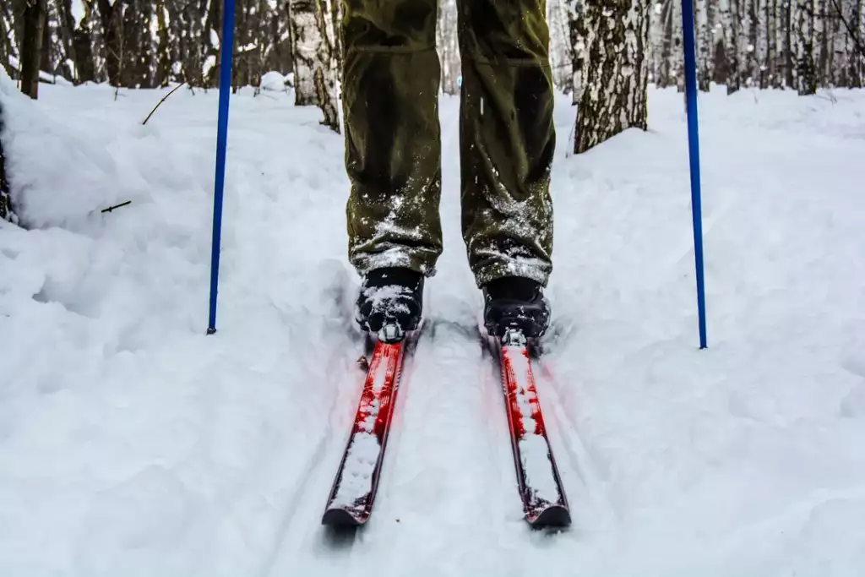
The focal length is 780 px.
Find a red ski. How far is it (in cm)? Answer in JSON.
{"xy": [530, 437], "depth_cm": 105.5}
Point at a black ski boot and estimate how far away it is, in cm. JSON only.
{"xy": [390, 302], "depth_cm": 130.7}
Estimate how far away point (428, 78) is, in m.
1.314
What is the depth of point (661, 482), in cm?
97.5
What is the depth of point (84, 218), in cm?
138.6
